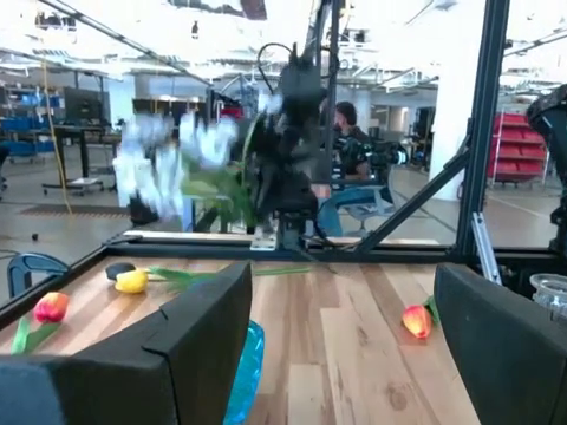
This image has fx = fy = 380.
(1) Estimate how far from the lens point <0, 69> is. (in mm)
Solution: Approx. 4806 mm.
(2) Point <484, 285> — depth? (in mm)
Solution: Approx. 86 mm.
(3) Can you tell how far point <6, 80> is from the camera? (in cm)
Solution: Approx. 484.2 cm.
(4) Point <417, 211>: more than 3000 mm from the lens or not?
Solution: No.
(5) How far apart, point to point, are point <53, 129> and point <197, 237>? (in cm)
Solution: Approx. 489.5 cm.
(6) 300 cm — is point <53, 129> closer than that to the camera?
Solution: No.
